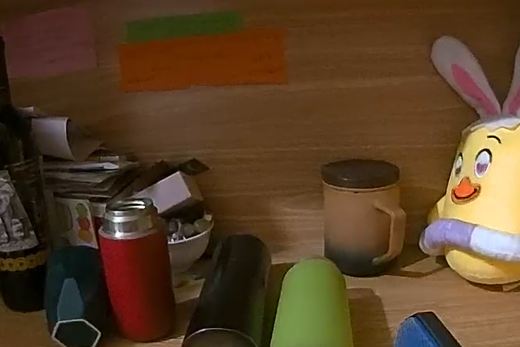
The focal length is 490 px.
Should the camera pan left to bring the red flask to the centre of the shot?
Yes
If the robot turned its wrist camera as little as possible so that the red flask ended up dead centre, would it turn left or right?
Left
If a vertical line swept across the image from left to right, which would it hit last: the brown mug or the black tumbler at x=227, y=313?
The brown mug
From the point of view of a person staring straight into this camera, is the dark teal cup toward their left or right?
Right
If the black tumbler at x=227, y=313 were nudged slightly to the right in the image, would the gap between it and the brown mug in the photo shrink?
Yes
For a vector drawn from the green tumbler at x=310, y=341 to the dark teal cup in image coordinates, does its horizontal component point left or right?
Left
